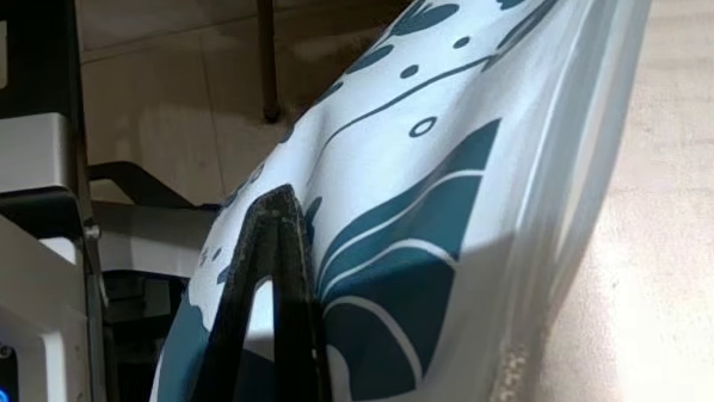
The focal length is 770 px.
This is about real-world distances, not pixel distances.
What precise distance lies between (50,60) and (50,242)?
0.131 m

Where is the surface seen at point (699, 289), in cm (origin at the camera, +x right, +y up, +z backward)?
(11.8, -3.2, -29.1)

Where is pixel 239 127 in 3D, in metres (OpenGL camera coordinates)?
(-0.178, 0.110, -1.137)

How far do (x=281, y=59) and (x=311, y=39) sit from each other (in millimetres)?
53

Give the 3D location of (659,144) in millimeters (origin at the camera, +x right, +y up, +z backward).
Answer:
(110, 20, -308)

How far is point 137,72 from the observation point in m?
1.179

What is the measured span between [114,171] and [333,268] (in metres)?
0.836

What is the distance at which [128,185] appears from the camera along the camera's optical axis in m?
0.875

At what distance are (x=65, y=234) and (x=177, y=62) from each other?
736 millimetres

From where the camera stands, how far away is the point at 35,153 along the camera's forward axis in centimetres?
47.9

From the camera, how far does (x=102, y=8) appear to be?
1220mm

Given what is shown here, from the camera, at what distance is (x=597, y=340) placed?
0.943 ft

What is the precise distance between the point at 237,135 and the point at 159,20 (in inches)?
9.61

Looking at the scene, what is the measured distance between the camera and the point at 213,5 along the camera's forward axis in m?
1.207

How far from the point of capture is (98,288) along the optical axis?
1.658ft

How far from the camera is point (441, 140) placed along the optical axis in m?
0.102

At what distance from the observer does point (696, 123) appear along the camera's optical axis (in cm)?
31.0
